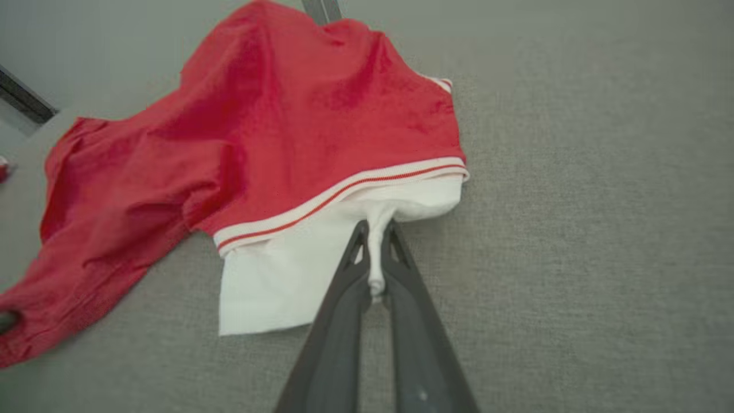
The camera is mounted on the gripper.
For this photo, is point column 176, row 145 or point column 623, row 163 closer to the camera?
[A] point column 623, row 163 [B] point column 176, row 145

[A]

Tell me the distance between the camera and point column 618, row 235.
[A] 83 mm [B] 144 mm

[B]

point column 549, row 180 or point column 659, row 255 nearer to camera
[A] point column 659, row 255 [B] point column 549, row 180

[A]

Distance of point column 405, row 168 from the lens?
[A] 79 mm [B] 175 mm

[B]

